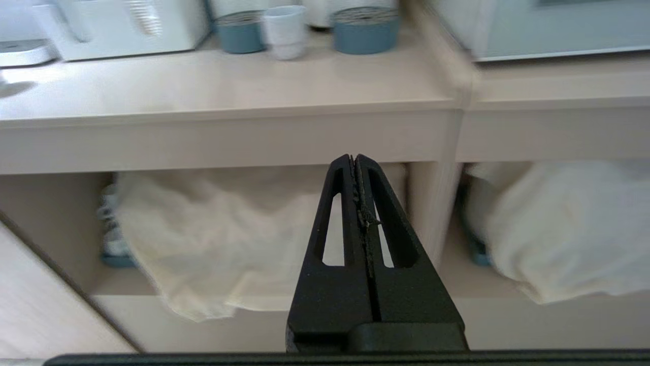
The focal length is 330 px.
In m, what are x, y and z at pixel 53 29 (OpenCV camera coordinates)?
(-0.520, -0.290, 0.624)

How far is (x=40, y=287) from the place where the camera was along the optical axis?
765mm

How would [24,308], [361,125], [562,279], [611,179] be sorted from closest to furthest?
[361,125]
[611,179]
[562,279]
[24,308]

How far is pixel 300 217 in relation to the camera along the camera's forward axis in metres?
0.72

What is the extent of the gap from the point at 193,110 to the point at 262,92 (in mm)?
99

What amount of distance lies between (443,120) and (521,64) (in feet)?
0.55

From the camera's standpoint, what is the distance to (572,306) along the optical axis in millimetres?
734

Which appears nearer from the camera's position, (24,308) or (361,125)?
(361,125)

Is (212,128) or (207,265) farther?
(207,265)

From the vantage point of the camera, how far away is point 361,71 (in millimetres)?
513

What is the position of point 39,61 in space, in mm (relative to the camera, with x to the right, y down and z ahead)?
(-574, -242, 655)

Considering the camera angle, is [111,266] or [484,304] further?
[111,266]

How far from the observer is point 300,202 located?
2.336ft

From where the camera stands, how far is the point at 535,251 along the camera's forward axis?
72.0cm

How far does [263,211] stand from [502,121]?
0.49 meters

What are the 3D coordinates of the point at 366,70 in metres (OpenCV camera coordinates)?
(0.061, -0.173, 0.512)

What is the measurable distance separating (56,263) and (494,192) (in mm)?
974

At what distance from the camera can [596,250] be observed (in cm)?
69.6

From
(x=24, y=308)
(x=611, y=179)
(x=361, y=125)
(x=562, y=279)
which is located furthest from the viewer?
(x=24, y=308)

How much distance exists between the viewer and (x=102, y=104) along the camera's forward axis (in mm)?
491

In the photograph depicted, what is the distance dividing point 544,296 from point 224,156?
2.346ft

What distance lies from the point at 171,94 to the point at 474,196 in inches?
26.73

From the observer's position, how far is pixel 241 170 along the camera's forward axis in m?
0.78
